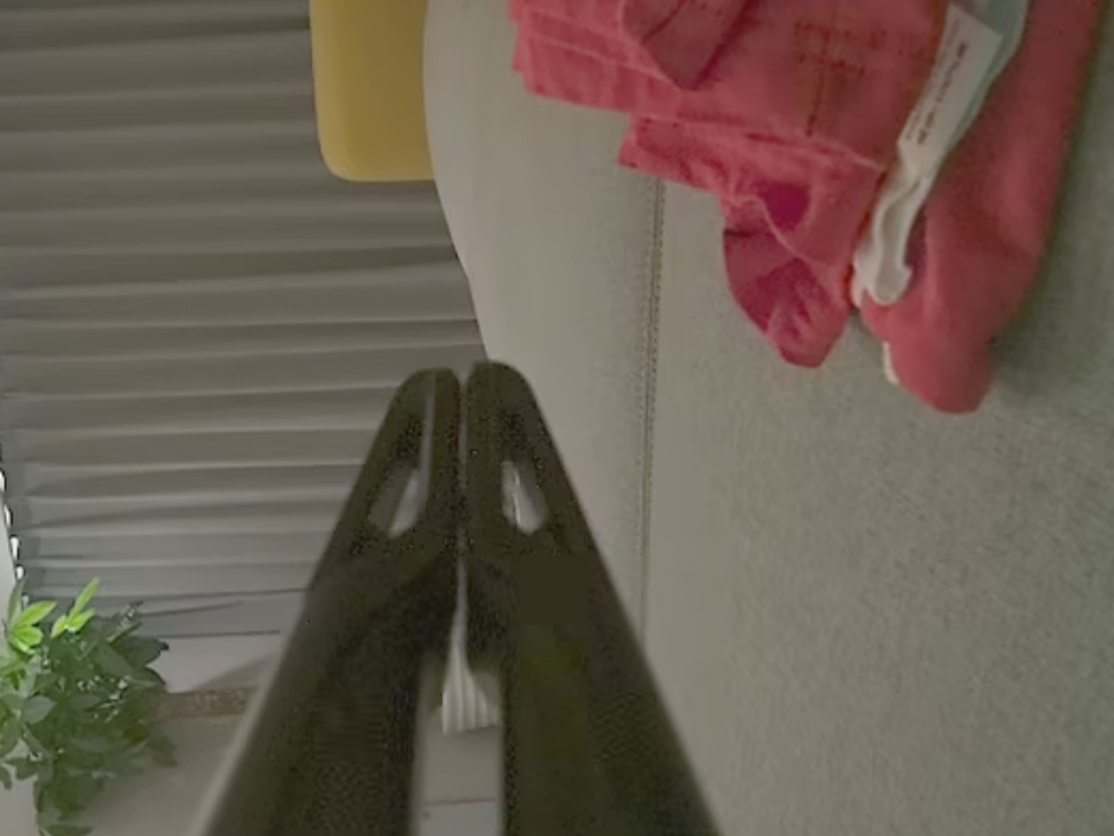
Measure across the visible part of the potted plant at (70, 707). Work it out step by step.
Physical span: about 64.7 cm
Opposite edges: (7, 630), (126, 775)
Span in the image = sqrt((126 - 7)^2 + (775 - 630)^2) = 188 px
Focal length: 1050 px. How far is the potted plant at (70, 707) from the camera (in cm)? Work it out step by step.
Distance = focal length * physical span / span in the image = 1050 * 64.7 / 188 = 361.4 cm
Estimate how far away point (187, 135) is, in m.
3.90
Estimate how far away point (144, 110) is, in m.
3.86
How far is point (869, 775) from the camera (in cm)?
24.5
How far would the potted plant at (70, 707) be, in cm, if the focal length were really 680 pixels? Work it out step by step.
Distance = focal length * physical span / span in the image = 680 * 64.7 / 188 = 234.0 cm
